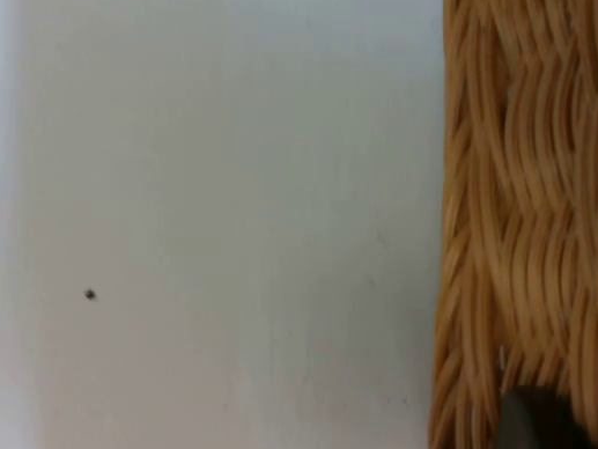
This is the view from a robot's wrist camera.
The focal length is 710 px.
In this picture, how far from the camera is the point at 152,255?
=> 0.186 metres
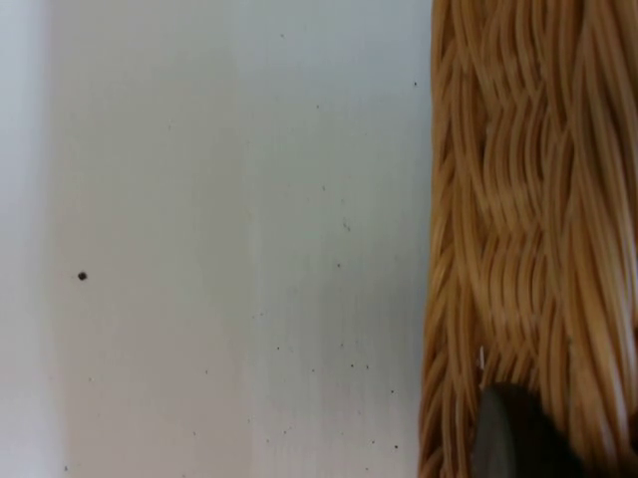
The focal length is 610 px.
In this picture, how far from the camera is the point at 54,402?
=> 0.171 metres
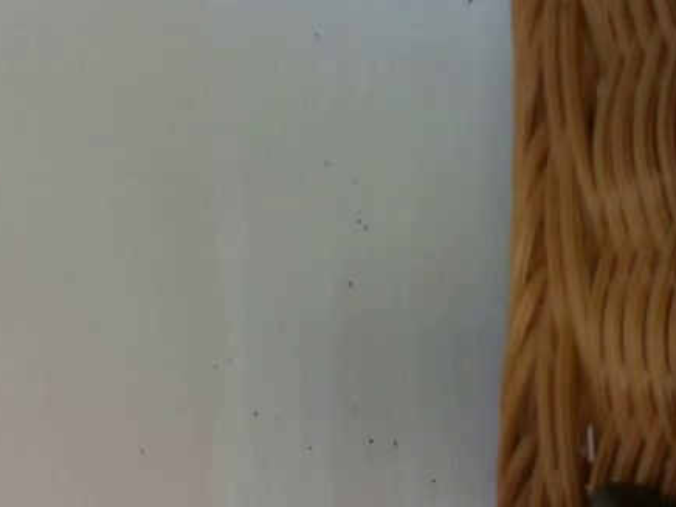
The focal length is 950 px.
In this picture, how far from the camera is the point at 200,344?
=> 0.194 metres
